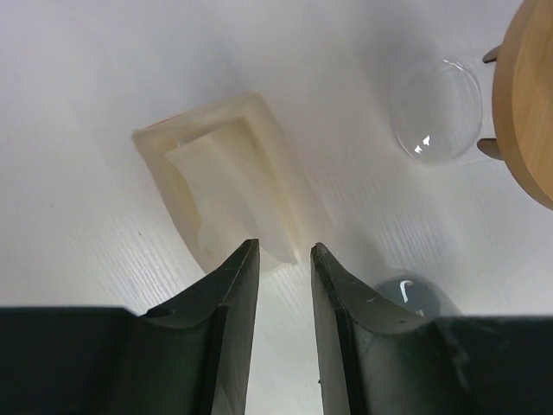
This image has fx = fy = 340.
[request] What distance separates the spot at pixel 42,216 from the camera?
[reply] Roughly 0.250 meters from the viewpoint.
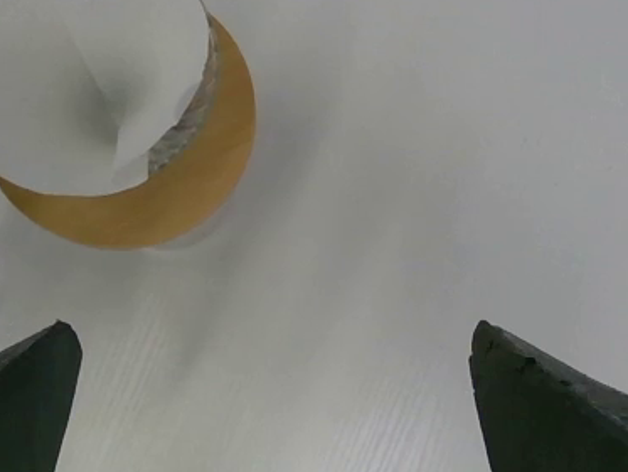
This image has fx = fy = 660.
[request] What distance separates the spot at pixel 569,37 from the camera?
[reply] Roughly 0.460 meters from the viewpoint.
